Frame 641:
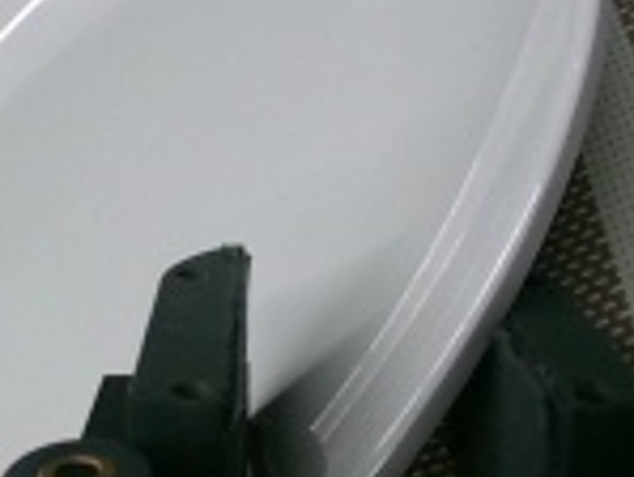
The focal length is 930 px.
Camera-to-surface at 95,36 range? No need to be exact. Maybe 206 mm.
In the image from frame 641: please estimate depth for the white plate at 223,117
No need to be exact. 168 mm.
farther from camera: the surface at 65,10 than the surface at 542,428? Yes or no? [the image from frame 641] Yes
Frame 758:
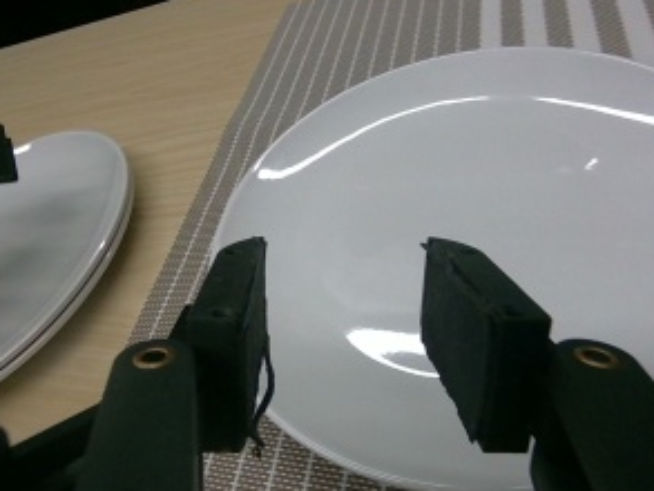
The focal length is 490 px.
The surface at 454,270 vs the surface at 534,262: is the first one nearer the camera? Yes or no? Yes
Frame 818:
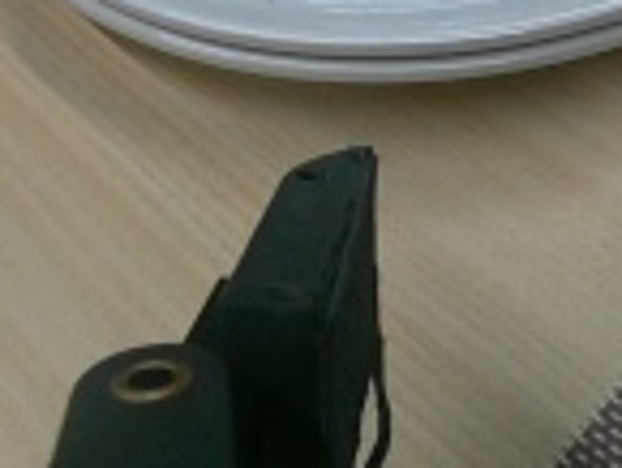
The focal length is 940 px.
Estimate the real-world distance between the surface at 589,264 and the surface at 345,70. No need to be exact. Roughly 51 mm.
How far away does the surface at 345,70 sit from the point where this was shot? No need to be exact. The depth is 154 mm.
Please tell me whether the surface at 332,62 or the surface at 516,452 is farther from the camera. The surface at 332,62.
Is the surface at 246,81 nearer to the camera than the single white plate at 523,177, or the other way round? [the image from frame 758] The single white plate at 523,177 is nearer.
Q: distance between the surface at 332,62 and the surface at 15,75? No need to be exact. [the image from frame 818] It comes to 73 mm.
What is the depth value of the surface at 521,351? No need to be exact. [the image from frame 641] About 77 mm.
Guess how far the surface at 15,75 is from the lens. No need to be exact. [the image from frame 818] The surface at 15,75 sits about 194 mm away.
